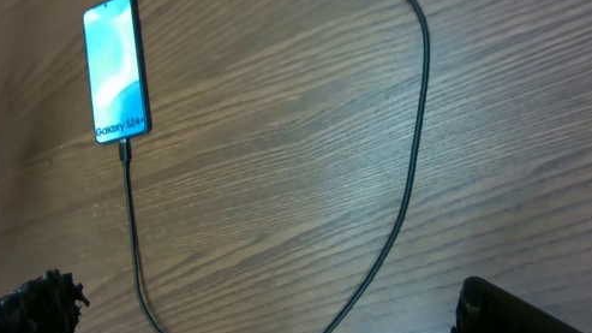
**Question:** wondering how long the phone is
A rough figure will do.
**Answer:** About 156 millimeters.

